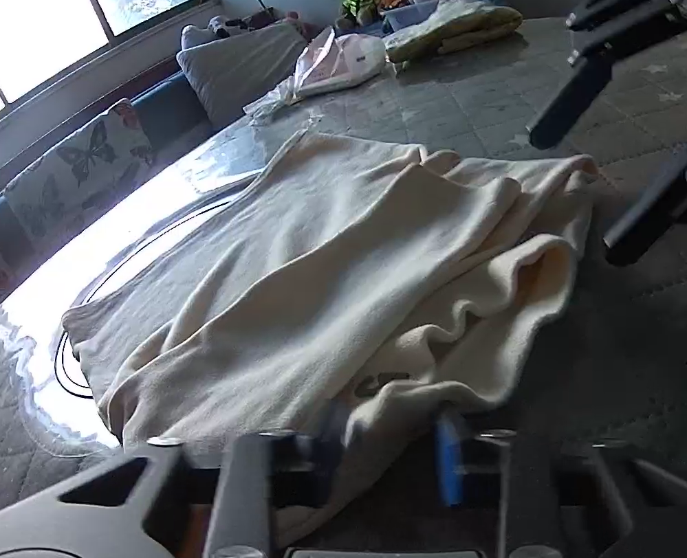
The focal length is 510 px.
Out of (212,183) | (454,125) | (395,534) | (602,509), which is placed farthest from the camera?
(212,183)

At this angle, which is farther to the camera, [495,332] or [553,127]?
[553,127]

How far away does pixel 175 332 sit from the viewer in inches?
11.73

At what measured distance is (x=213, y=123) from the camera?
200.0 cm

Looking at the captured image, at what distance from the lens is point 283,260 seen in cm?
32.4

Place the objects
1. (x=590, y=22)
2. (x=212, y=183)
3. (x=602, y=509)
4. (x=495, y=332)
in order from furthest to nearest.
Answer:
(x=212, y=183) → (x=590, y=22) → (x=495, y=332) → (x=602, y=509)

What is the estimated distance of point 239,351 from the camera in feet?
0.763

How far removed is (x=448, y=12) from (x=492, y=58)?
0.700ft

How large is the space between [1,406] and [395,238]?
338 mm

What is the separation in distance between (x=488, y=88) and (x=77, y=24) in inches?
109.72

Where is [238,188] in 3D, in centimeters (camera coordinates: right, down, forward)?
(-10.2, -8.8, 48.7)

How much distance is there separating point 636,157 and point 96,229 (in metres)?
0.605

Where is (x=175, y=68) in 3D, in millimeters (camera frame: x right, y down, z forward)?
(-850, -1037, 2291)

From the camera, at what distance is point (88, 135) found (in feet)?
5.582

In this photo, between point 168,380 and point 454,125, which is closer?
point 168,380

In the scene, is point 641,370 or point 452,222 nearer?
point 641,370

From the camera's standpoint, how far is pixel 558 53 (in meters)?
0.477

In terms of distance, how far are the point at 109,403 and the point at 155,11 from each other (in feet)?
10.059

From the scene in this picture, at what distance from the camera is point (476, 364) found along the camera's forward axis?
17.8 centimetres

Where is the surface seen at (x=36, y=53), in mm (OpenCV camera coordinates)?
(-1693, -1211, 2215)

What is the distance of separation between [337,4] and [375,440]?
246.0 cm

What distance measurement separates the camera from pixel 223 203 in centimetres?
47.2

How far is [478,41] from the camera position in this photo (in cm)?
60.4
